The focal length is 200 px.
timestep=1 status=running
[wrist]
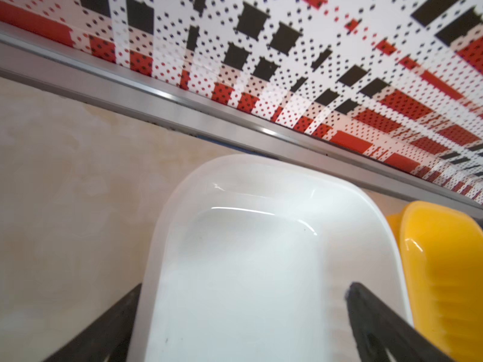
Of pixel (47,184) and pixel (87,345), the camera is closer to pixel (87,345).
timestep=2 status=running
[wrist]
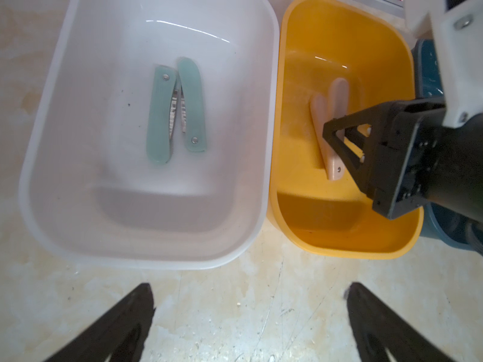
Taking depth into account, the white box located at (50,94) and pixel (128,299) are 136 mm apart.
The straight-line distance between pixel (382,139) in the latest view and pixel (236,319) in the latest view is 201 mm.
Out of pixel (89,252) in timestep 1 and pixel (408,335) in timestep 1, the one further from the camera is pixel (89,252) in timestep 1.
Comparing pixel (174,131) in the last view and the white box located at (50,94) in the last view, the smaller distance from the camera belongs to the white box located at (50,94) in the last view.
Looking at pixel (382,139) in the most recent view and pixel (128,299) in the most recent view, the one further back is pixel (382,139) in the most recent view.
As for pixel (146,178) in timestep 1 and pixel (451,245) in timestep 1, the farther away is pixel (451,245) in timestep 1.
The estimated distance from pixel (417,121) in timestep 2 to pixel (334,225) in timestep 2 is 157 mm.
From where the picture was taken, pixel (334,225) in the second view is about 242 mm away.
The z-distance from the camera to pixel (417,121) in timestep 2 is 109 mm.
